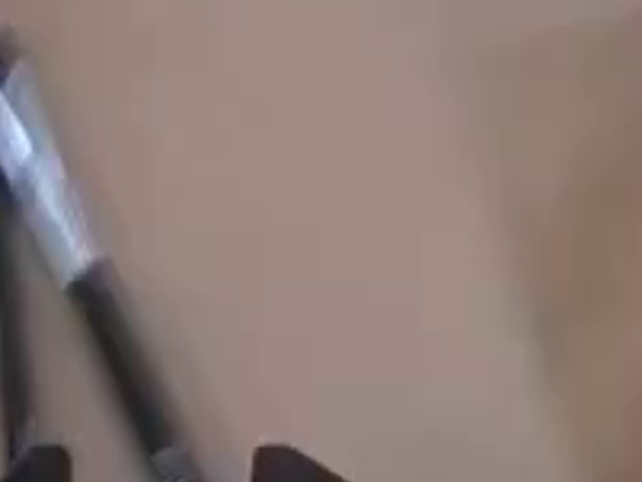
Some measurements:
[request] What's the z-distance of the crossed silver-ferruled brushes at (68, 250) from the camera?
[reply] about 180 millimetres
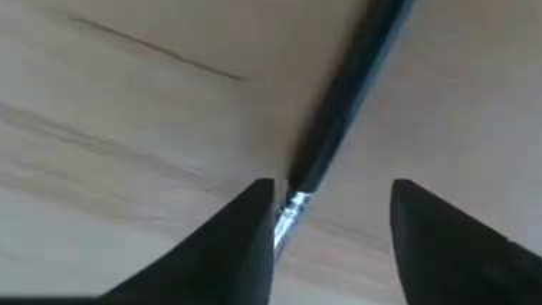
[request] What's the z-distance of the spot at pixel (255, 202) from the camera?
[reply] about 88 millimetres
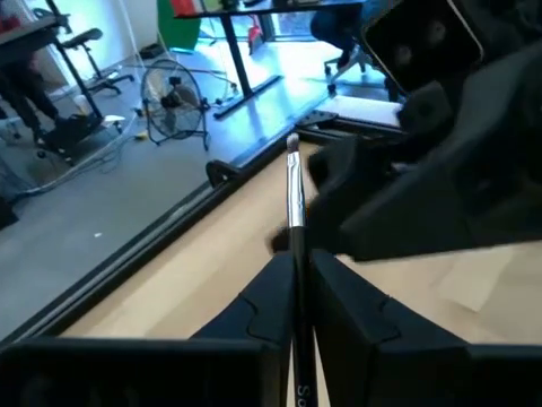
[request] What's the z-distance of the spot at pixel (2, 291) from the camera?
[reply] about 1966 millimetres
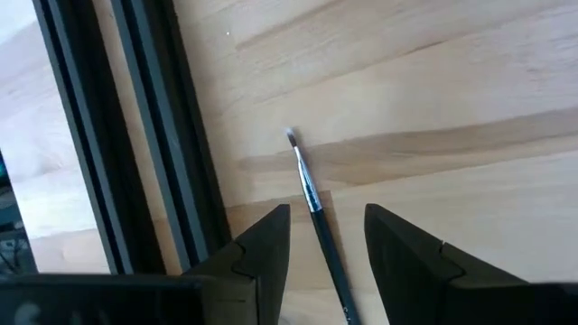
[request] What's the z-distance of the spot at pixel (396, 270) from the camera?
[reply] about 78 millimetres
